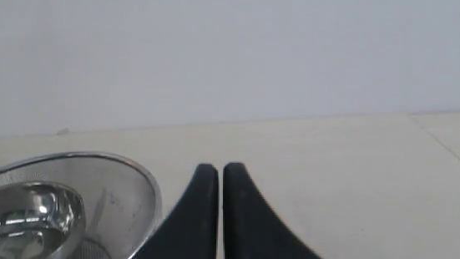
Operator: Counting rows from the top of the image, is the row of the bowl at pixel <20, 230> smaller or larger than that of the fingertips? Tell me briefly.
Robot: The row number is larger for the bowl at pixel <20, 230>.
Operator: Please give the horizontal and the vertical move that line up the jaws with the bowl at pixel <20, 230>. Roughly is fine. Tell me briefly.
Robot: It needs 197 millimetres left and 207 millimetres down.
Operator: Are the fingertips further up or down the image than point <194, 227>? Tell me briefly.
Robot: The fingertips are further up in the image.
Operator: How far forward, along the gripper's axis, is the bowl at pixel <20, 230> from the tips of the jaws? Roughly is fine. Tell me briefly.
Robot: Still 232 millimetres.
